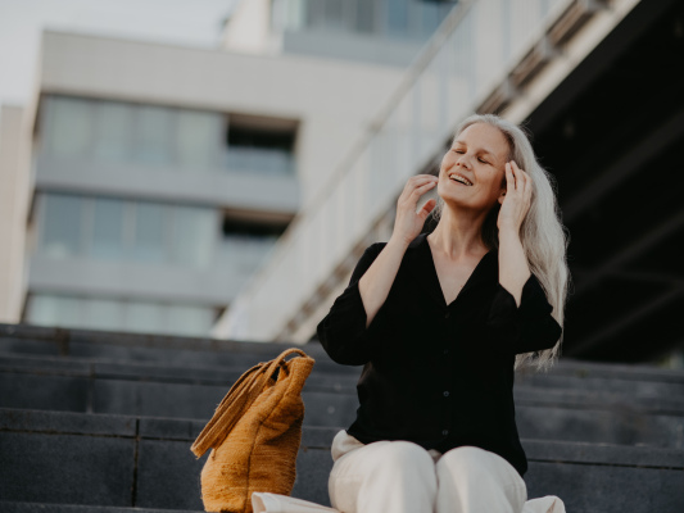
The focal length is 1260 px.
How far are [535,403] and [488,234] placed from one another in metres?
2.27

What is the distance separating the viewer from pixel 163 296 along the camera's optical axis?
3752cm

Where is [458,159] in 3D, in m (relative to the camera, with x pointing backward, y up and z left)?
(-4.17, 0.32, -0.39)

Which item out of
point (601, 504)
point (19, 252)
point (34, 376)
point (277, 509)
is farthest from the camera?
point (19, 252)

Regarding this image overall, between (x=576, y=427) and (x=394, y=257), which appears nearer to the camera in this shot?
(x=394, y=257)

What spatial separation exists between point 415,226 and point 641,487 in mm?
1849

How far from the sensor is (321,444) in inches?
201

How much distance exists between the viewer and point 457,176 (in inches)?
164

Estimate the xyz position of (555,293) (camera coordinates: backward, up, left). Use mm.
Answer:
(-4196, -122, -709)

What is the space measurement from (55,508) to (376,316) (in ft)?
4.03

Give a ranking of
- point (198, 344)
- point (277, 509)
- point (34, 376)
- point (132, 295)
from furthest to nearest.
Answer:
point (132, 295) → point (198, 344) → point (34, 376) → point (277, 509)

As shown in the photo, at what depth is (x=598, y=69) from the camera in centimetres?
939

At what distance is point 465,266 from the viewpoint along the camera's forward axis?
4.19 meters

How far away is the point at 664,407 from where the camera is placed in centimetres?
634

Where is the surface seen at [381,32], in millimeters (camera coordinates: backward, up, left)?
(-41552, 7374, -1310)

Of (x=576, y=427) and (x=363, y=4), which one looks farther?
(x=363, y=4)

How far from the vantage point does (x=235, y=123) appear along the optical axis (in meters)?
38.3

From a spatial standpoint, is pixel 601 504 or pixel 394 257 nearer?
pixel 394 257

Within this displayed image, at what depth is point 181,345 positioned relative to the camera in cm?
781

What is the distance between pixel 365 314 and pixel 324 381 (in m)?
2.73

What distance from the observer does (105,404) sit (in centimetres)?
624

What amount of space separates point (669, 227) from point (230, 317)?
40.6 feet

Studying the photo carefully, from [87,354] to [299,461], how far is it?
9.41ft
